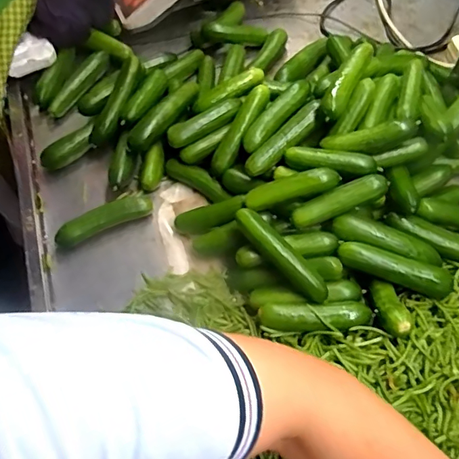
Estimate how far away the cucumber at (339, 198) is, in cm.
51.7
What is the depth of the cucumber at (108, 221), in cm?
58.9
